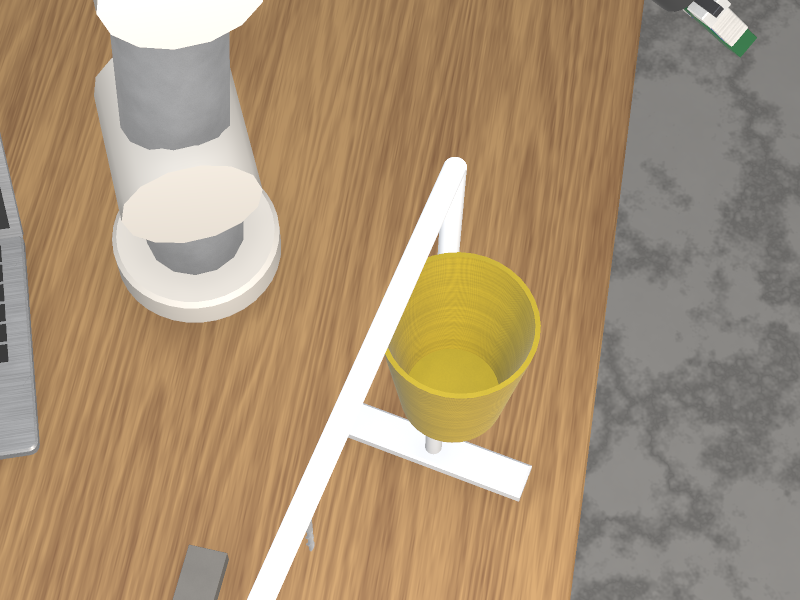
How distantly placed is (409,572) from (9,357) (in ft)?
1.240

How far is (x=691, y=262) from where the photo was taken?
96.79 inches

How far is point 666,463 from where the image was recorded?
2313 millimetres

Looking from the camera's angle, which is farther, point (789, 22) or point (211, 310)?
point (789, 22)

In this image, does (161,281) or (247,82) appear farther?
(247,82)

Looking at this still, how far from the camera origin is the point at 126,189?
3.978 ft

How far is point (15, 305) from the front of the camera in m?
1.384

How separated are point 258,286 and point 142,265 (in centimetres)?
9.9

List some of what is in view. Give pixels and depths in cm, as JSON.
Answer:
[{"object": "cup", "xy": [462, 345], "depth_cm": 101.7}]

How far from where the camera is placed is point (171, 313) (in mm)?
1377

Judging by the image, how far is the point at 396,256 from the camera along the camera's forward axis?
4.668 feet

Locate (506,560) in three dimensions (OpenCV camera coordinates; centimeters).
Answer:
(8.5, 20.7, 130.1)

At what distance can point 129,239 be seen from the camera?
138.8 cm

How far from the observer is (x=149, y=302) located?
1.377 meters

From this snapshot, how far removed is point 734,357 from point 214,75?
1.410 meters

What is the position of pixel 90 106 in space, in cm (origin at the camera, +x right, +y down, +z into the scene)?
(-28.1, -17.6, 148.9)

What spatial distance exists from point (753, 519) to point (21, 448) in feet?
4.116

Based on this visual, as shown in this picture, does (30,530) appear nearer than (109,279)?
Yes
